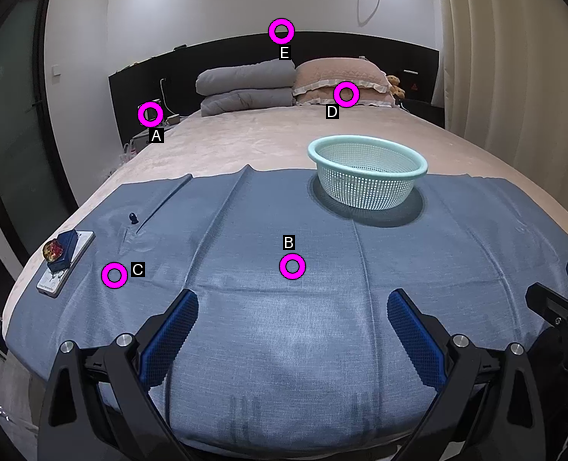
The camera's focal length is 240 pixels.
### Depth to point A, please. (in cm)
Roughly 143 centimeters.

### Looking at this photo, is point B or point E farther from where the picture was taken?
Point E.

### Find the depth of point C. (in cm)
Roughly 27 centimeters.

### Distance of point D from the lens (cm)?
Roughly 131 centimeters.

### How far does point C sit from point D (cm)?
Roughly 156 centimeters.

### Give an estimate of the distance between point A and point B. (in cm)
Roughly 180 centimeters.

